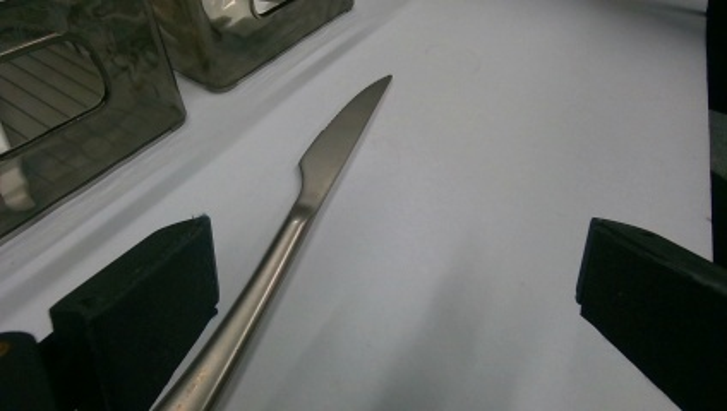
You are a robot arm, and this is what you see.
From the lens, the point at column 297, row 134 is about 199 millimetres away.
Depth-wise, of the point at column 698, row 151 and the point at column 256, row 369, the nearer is the point at column 256, row 369.
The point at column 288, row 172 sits 181 millimetres from the camera.
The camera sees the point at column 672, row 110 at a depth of 246 millimetres.
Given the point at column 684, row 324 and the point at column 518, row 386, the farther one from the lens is the point at column 518, row 386.
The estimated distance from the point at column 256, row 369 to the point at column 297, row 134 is 119 millimetres.
